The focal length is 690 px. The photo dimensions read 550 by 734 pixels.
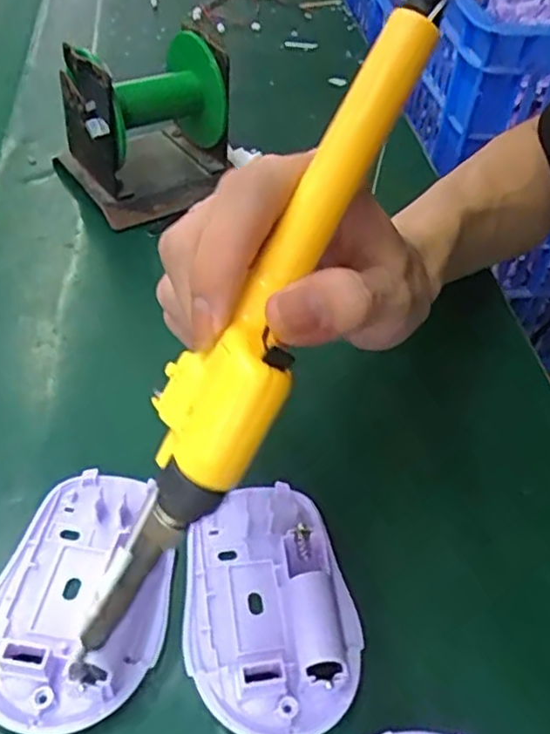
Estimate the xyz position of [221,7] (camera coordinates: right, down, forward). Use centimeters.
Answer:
(-5.1, -34.5, 65.0)

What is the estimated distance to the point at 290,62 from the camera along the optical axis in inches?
23.36

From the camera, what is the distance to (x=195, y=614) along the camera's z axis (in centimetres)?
25.8

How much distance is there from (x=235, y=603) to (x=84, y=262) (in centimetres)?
21.0

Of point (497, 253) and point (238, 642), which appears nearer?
point (238, 642)

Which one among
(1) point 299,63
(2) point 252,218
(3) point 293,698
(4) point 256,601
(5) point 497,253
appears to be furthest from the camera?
(1) point 299,63

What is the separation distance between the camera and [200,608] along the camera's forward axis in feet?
0.85

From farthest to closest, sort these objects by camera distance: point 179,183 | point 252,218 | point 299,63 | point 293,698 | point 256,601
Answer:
point 299,63
point 179,183
point 256,601
point 293,698
point 252,218

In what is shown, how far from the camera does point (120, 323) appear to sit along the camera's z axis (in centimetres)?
40.8

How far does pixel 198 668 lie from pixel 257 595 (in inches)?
1.36

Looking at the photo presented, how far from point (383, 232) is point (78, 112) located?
23.8 cm

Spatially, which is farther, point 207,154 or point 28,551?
point 207,154

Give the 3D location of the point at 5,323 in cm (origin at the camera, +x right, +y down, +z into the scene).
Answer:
(-13.7, -2.2, 35.7)

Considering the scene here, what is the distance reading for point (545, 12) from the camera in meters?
0.72

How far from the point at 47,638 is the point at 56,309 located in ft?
0.59

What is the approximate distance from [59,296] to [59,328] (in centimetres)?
1.7

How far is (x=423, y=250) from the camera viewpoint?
0.29 m

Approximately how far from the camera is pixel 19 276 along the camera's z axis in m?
0.37

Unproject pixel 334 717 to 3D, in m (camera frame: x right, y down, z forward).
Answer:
(0.020, 0.117, 0.237)

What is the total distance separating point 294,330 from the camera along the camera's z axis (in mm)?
194

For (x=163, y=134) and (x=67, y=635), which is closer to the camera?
(x=67, y=635)

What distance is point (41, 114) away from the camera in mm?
485

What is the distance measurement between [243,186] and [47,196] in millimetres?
282
